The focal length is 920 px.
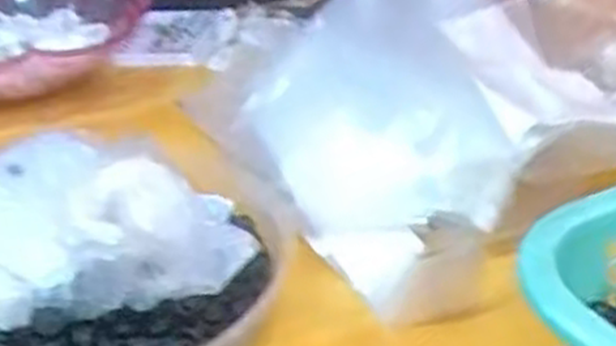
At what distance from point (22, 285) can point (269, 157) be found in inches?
8.37

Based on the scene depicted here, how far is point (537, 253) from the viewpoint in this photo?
14.58 inches

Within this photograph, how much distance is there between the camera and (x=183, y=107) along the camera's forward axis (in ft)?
2.419

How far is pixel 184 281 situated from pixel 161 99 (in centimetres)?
31.7

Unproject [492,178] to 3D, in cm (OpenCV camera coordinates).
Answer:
(10.7, 0.3, 52.6)

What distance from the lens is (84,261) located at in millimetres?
451

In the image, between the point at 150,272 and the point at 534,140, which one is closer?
the point at 150,272

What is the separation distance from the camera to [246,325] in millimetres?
443

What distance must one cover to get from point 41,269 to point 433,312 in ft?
0.672

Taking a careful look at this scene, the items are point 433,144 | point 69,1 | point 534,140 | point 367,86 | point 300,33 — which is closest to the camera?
point 534,140

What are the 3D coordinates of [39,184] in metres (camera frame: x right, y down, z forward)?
(-0.145, 0.006, 0.499)

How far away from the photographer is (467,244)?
524 mm

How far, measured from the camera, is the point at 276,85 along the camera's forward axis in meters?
0.670

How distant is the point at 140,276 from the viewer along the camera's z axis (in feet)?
1.500

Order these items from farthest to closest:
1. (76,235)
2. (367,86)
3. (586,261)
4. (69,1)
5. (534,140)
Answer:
(69,1)
(367,86)
(534,140)
(76,235)
(586,261)

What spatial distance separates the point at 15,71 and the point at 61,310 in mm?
300

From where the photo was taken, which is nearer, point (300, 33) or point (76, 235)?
point (76, 235)

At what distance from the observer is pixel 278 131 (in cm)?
65.5

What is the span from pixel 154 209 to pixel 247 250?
0.185 ft

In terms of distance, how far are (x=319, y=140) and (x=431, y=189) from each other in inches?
5.05

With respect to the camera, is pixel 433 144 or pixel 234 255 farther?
pixel 433 144

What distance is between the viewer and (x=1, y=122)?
75.3 cm

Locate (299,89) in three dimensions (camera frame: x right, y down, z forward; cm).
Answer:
(-0.6, -6.2, 67.4)
